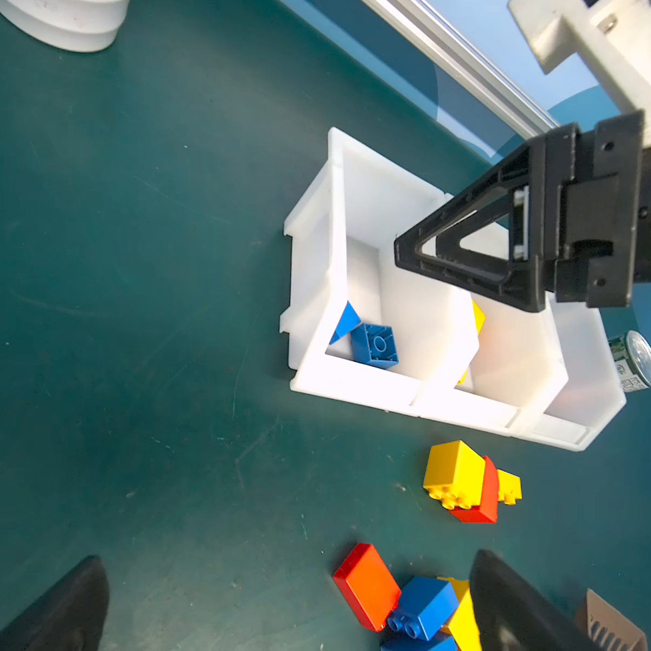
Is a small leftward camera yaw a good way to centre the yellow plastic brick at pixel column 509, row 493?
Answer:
no
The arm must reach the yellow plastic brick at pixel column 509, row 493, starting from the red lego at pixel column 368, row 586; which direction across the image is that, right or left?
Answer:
right
